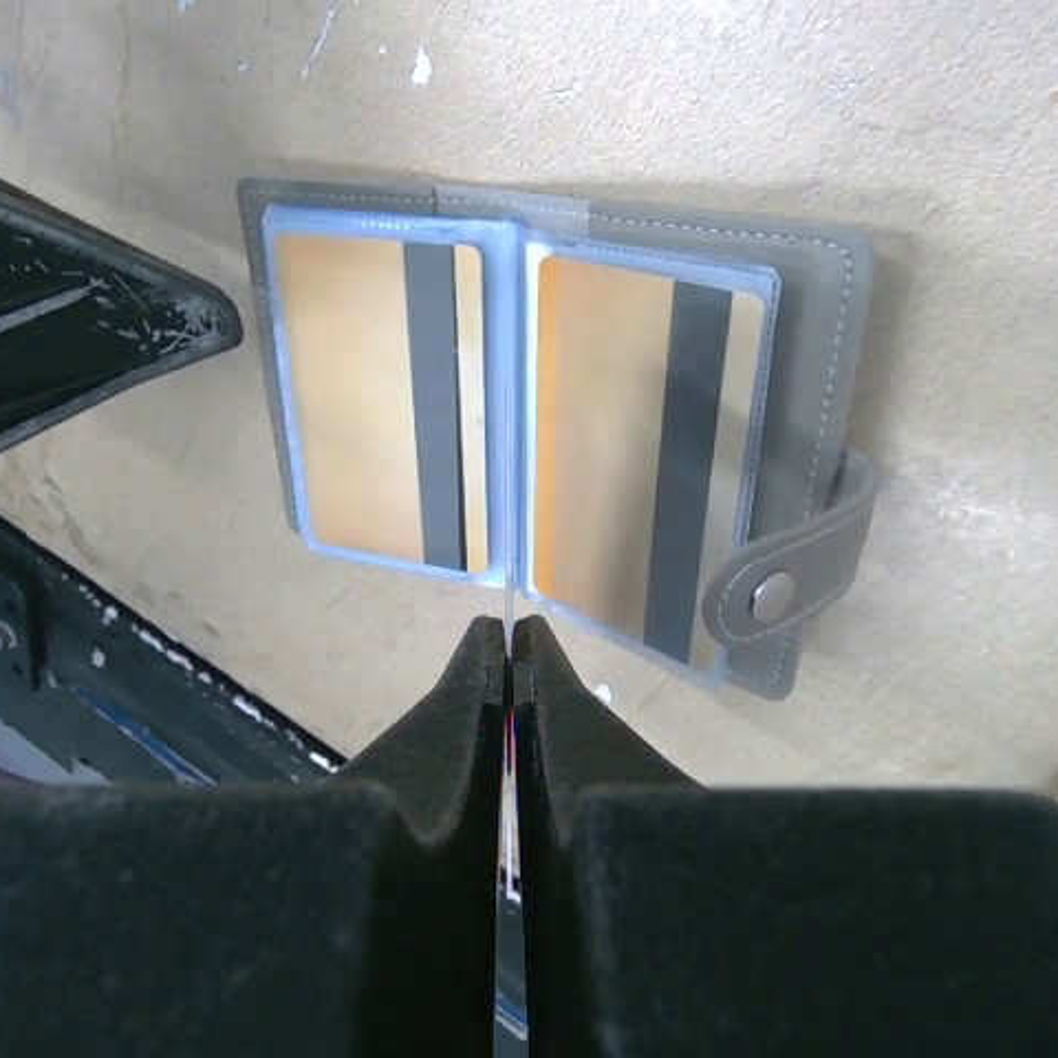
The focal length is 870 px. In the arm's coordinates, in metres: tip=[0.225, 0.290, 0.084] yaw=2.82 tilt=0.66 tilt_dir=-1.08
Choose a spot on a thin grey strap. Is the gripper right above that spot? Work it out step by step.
Thin grey strap: pixel (790, 574)
Spot straight below the gripper: (642, 507)
Offset right in the image ≈ 0.041 m
Offset up in the image ≈ 0.010 m (measured in the arm's xy plane; from this camera angle, the point appears below the landing spot)
Image right, in the arm's axes = (cos(yaw), sin(yaw)) = (cos(2.82), sin(2.82)) = (-0.949, 0.316)
Image up, in the arm's axes = (-sin(yaw), cos(yaw)) = (-0.316, -0.949)
Move = offset right × image right + offset up × image up = 0.041 × (-0.949, 0.316) + 0.010 × (-0.316, -0.949) = (-0.042, 0.003) m
Target = tip + move = (0.225, 0.290) + (-0.042, 0.003) = (0.183, 0.293) m
Length of the move = √((-0.042)² + 0.003²) = 0.042 m
Lined up (within 0.02 m)? 0.042 ≥ 0.02, so no
